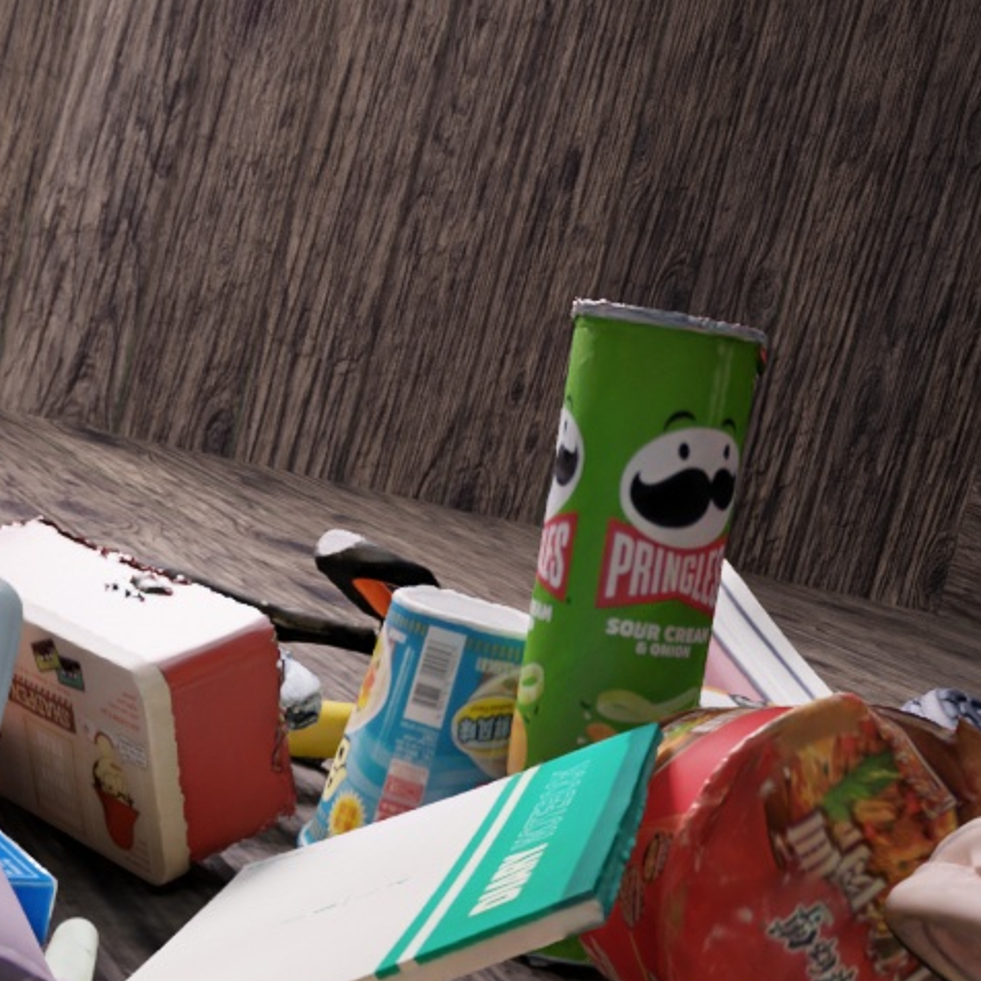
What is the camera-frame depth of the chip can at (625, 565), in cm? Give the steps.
Opposite edges: (625, 304), (553, 760)
Actual size across the view ≈ 16.9 cm
Apparent size = √((625 - 553)² + (760 - 304)²) = 462 px
Focal length ≈ 1890 px
Distance = focal length × actual size / apparent size = 1890 × 16.9 / 462 = 69.1 cm
